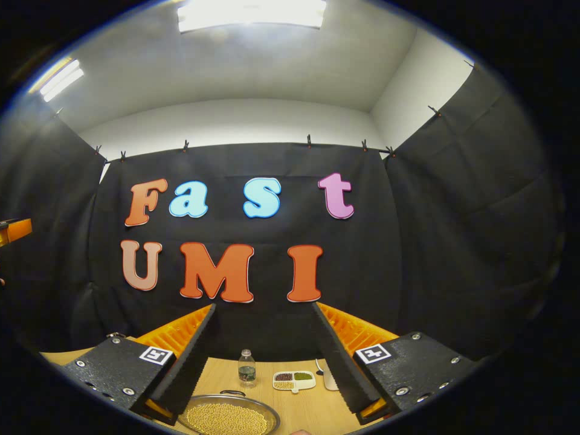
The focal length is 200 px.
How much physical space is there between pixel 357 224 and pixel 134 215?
1.112 metres

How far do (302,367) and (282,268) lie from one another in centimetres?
51.2

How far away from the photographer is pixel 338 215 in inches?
35.18

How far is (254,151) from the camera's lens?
37.67 inches

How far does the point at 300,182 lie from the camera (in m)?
0.927

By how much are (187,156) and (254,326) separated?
0.999m

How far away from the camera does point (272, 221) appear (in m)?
0.846

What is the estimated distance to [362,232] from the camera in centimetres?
89.1

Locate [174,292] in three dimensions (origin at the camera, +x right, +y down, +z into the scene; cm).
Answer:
(-49.7, 36.6, 70.8)

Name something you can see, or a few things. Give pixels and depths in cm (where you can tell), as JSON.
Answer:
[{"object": "matching marker square", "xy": [156, 354]}, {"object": "bottle", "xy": [246, 368], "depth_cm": 41.0}]

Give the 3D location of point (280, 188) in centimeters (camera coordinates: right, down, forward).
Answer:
(-4.2, -15.4, 90.5)

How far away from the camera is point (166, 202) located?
836 millimetres

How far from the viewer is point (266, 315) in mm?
721

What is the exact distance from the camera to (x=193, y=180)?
2.893ft

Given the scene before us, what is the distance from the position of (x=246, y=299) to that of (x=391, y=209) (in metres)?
0.840
